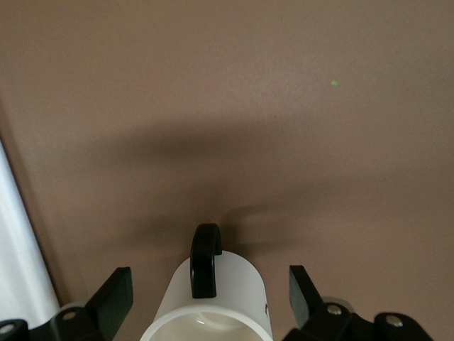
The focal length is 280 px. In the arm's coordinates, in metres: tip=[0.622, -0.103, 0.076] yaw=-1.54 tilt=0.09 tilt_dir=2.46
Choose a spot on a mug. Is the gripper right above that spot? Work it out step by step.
Mug: at (215, 298)
Going straight down, the gripper lands at: (214, 253)
Offset right in the picture ≈ 0.000 m
Offset up in the picture ≈ -0.031 m
Picture right, in the arm's axes = (cos(yaw), sin(yaw)) = (cos(-1.54), sin(-1.54)) = (0.031, -1.000)
Picture up, in the arm's axes = (-sin(yaw), cos(yaw)) = (1.000, 0.031)
Move = offset right × picture right + offset up × picture up = 0.000 × (0.031, -1.000) + (-0.031) × (1.000, 0.031) = (-0.031, -0.001) m
New position = tip + move = (0.622, -0.103) + (-0.031, -0.001) = (0.591, -0.104) m
Length of the move = √((-0.031)² + (-0.001)²) = 0.031 m
Lined up (within 0.02 m)? 0.031 ≥ 0.02, so no
